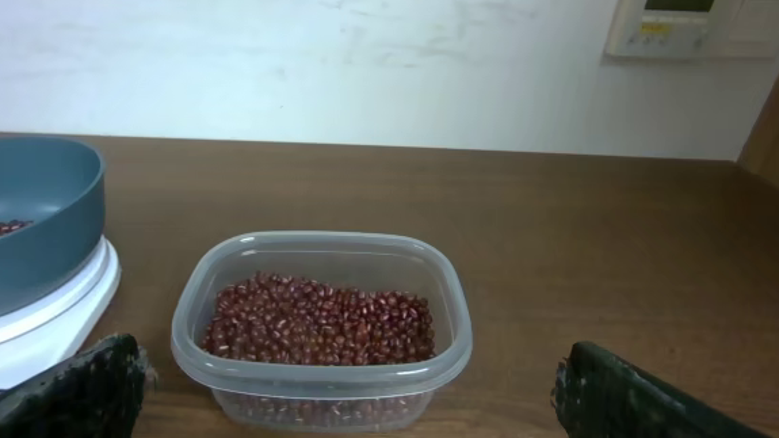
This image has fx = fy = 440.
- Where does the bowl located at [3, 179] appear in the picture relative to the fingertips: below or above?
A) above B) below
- A
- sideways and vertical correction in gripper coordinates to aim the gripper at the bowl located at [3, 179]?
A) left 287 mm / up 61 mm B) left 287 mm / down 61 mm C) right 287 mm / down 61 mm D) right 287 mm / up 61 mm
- B
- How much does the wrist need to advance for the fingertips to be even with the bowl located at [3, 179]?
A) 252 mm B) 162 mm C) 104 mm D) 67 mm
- A
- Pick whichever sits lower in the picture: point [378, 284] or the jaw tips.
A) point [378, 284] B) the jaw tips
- B
